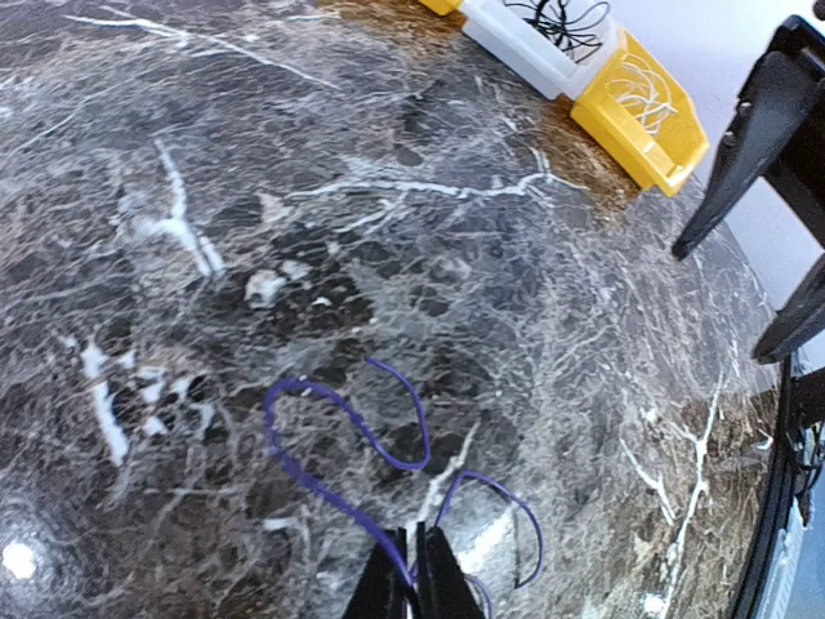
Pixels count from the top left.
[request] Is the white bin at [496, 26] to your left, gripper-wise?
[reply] no
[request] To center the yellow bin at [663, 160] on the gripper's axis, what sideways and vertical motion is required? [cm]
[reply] right: 22.0 centimeters, up: 7.6 centimeters
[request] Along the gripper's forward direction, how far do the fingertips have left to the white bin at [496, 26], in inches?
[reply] ~11.8 inches
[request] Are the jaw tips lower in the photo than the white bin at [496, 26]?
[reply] yes
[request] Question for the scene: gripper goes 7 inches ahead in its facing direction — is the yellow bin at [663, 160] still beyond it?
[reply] yes
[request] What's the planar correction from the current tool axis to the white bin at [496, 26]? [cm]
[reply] right: 7.1 centimeters, up: 17.3 centimeters
